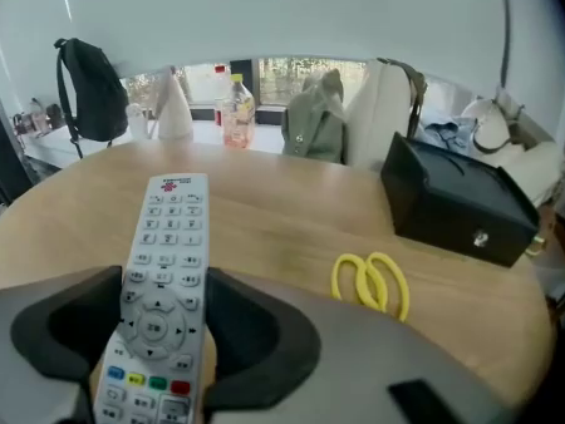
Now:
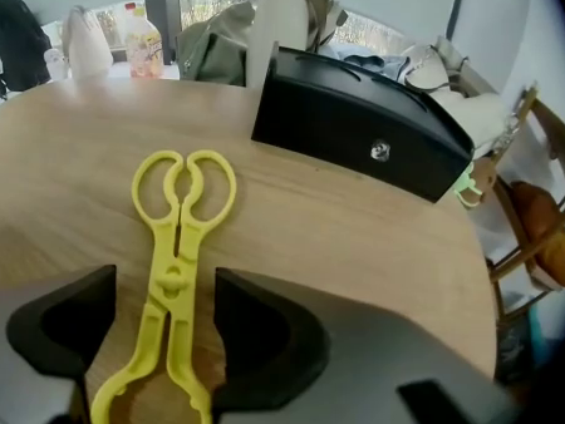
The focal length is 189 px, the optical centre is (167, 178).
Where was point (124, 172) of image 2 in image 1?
[316, 278]
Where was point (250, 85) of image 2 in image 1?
[353, 164]
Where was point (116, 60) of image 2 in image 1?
[195, 119]
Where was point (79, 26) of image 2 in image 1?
[175, 90]
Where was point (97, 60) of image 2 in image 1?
[186, 123]
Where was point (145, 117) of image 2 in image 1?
[297, 207]
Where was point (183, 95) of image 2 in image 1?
[317, 180]
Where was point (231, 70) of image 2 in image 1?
[337, 147]
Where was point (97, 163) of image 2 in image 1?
[282, 266]
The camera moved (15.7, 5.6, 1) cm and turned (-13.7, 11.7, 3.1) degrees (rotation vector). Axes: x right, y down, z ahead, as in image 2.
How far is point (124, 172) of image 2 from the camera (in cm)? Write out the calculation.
Match in image 1: (316, 278)
Lens distortion: too large to triangulate
Estimated depth ≈ 18.0 cm
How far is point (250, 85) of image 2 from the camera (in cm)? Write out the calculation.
Match in image 1: (353, 164)
Lens distortion: too large to triangulate
Estimated depth ≈ 36.4 cm
